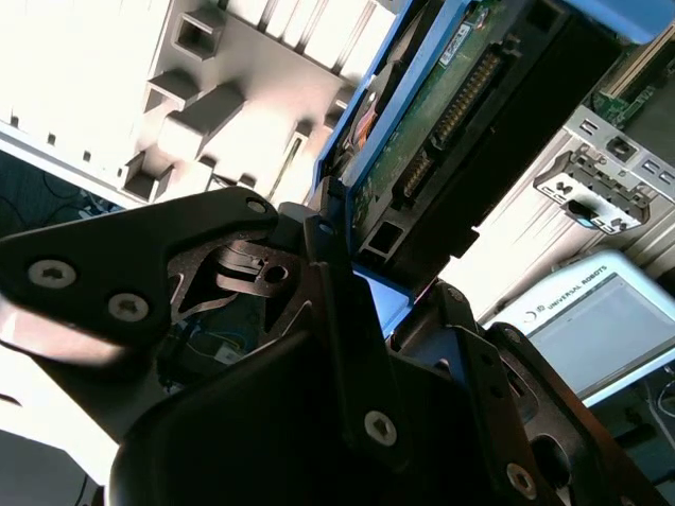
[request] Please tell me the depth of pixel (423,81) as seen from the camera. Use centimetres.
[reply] Approximately 13 centimetres.
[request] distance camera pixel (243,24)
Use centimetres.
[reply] I'd say 38 centimetres.
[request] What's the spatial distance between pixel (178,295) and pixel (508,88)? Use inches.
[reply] Around 4 inches.
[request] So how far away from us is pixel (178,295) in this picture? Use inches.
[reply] 4 inches.
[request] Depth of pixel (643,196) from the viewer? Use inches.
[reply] Its depth is about 13 inches.
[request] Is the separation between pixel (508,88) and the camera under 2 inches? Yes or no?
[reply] no
